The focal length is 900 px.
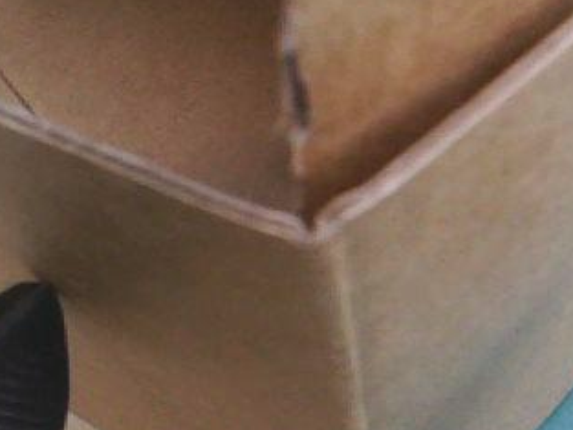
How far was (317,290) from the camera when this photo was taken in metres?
0.078

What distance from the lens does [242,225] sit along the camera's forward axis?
7.4 cm

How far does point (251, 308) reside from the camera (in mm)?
91

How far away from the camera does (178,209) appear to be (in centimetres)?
7.9

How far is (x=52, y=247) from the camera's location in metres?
0.115

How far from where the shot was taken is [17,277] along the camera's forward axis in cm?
14.2

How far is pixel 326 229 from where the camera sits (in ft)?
0.232

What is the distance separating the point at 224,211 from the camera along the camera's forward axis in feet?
0.245

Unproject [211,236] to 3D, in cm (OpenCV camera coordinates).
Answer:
(-0.6, 0.2, 8.0)

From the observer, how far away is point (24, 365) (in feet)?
0.367
